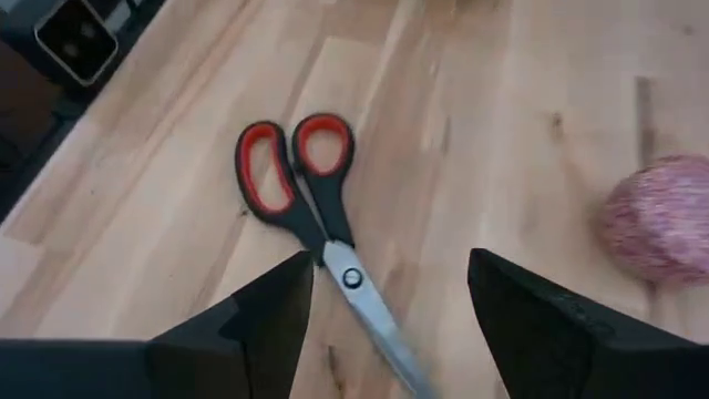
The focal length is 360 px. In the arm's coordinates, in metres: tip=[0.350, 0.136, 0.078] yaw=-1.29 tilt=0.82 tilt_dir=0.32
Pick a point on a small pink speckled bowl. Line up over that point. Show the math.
Small pink speckled bowl: at (656, 208)
Going straight down, the gripper lands at: (382, 309)
Gap right in the image ≈ 0.127 m
Gap up in the image ≈ 0.039 m
Image right, in the arm's axes = (cos(yaw), sin(yaw)) = (cos(-1.29), sin(-1.29)) = (0.277, -0.961)
Image up, in the arm's axes = (-sin(yaw), cos(yaw)) = (0.961, 0.277)
Move = gap right * image right + gap up * image up = 0.127 * (0.277, -0.961) + 0.039 * (0.961, 0.277) = (0.073, -0.111) m
Goal = tip + move = (0.350, 0.136) + (0.073, -0.111) = (0.423, 0.025) m
Distance to move = sqrt(0.073^2 + (-0.111)^2) = 0.133 m
Lined up already (within 0.02 m)? 0.133 >= 0.02, so no
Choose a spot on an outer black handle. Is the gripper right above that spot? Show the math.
Outer black handle: at (326, 181)
Going straight down, the gripper lands at: (382, 309)
Gap right in the image ≈ -0.032 m
Gap up in the image ≈ 0.073 m
Image right, in the arm's axes = (cos(yaw), sin(yaw)) = (cos(-1.29), sin(-1.29)) = (0.277, -0.961)
Image up, in the arm's axes = (-sin(yaw), cos(yaw)) = (0.961, 0.277)
Move = gap right * image right + gap up * image up = -0.032 * (0.277, -0.961) + 0.073 * (0.961, 0.277) = (0.061, 0.051) m
Goal = tip + move = (0.350, 0.136) + (0.061, 0.051) = (0.411, 0.187) m
Distance to move = sqrt(0.061^2 + 0.051^2) = 0.080 m
Lined up (within 0.02 m)? 0.080 >= 0.02, so no
